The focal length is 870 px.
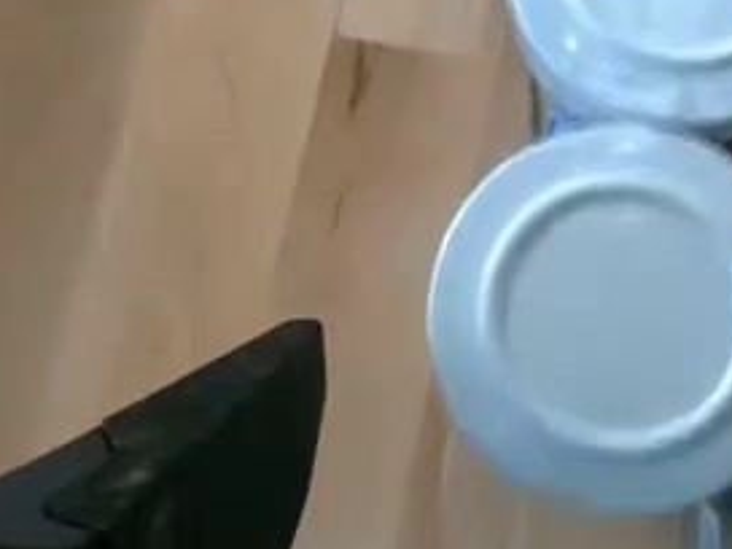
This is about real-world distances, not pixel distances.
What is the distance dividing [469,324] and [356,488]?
0.131 meters

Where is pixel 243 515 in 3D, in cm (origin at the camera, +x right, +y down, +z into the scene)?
(-1.1, 2.2, 8.6)

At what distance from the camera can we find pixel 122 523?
0.213ft

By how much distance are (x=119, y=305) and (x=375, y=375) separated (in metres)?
0.070

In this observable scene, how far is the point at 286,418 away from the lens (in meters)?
0.095

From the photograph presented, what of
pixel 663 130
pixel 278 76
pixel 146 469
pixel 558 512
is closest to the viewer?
pixel 146 469

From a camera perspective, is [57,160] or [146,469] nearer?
[146,469]

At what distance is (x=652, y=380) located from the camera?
9.2 centimetres

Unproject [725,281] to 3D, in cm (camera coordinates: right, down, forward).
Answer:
(3.9, 0.1, 9.0)

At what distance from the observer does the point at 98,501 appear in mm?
67

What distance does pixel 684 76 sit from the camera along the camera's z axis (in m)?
0.095

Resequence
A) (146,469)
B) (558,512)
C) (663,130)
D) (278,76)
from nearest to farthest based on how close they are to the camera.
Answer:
(146,469) < (663,130) < (558,512) < (278,76)

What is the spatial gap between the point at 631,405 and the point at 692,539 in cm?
12.2

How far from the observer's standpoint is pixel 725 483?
0.091 metres

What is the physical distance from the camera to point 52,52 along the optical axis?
0.243 m

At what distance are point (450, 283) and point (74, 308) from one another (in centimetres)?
16.3

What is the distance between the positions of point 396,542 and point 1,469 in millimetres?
105

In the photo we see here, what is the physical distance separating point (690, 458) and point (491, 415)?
22 mm

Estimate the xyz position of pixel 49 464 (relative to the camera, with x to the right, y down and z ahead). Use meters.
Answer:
(-0.025, 0.015, 0.074)

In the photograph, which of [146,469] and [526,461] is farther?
[526,461]

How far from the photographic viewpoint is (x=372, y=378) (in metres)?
0.219

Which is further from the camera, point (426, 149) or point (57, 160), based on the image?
point (57, 160)

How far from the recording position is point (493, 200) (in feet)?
0.320
